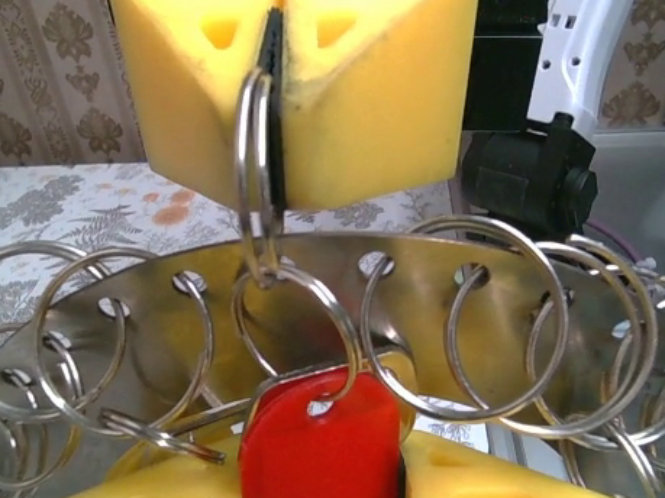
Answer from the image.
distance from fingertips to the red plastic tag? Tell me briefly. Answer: Distance is 0.8 inches.
